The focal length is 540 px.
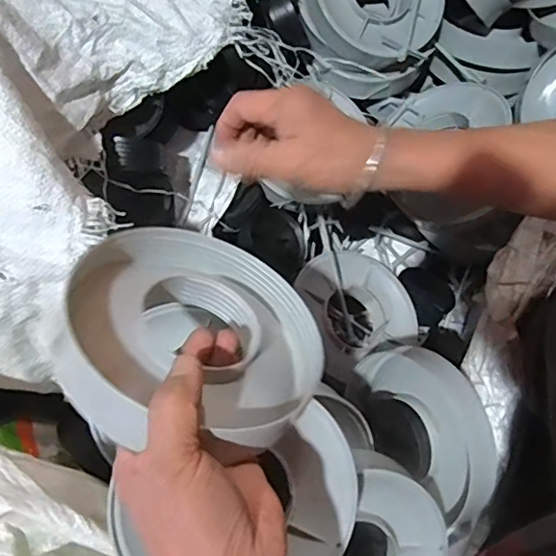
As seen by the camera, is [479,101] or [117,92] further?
[479,101]

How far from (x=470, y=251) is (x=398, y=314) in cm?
12.2

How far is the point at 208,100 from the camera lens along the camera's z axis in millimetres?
545

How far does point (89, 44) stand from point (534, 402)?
494 millimetres

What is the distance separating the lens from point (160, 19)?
0.48 metres

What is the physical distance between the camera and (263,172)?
0.35m

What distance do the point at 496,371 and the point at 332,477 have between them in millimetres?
220

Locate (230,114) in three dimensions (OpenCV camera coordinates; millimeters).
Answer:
(-32, -112, 363)

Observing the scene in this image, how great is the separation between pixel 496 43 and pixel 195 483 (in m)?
0.61

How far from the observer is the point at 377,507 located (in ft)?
1.40

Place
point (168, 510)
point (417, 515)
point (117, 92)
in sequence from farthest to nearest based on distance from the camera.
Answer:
point (117, 92)
point (417, 515)
point (168, 510)

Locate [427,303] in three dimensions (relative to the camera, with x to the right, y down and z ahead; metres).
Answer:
(0.190, 0.031, 0.676)

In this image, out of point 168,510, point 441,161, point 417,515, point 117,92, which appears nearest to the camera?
point 168,510

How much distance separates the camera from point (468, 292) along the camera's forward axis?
67.0 cm

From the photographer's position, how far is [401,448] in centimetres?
48.7

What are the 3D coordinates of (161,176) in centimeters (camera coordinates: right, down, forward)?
(-11.0, -9.6, 51.1)

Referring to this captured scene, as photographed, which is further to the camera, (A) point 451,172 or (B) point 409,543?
(B) point 409,543

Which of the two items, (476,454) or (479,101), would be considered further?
(479,101)

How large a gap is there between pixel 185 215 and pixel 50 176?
0.688 feet

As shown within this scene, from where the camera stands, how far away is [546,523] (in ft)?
1.27

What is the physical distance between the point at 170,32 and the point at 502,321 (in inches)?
15.93

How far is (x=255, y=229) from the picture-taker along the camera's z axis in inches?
23.25

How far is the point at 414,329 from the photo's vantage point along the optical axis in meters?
0.61
